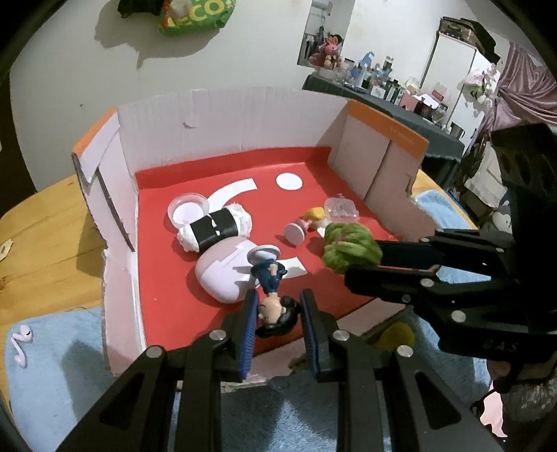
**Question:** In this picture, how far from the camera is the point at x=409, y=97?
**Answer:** 103.1 centimetres.

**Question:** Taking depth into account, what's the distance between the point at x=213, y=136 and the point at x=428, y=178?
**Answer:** 46.2 centimetres.

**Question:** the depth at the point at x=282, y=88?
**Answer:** 19.3 centimetres.

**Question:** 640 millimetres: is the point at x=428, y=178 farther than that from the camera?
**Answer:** No.

